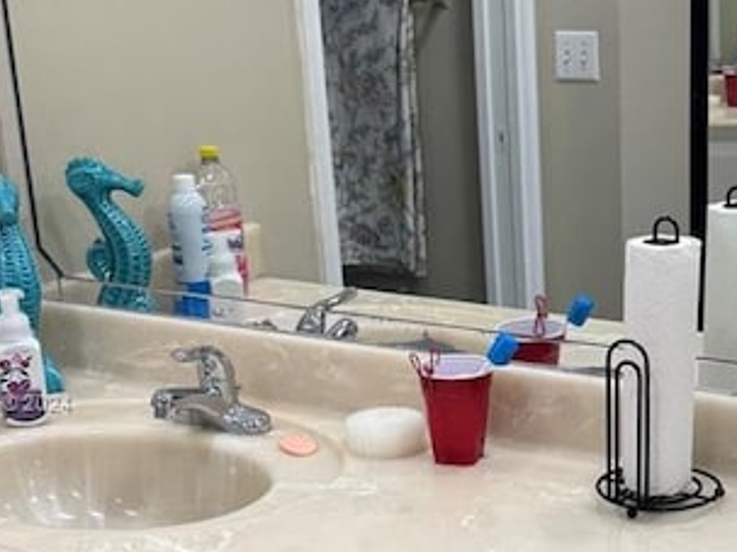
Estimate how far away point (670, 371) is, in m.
1.538
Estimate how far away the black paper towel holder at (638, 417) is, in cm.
157.9
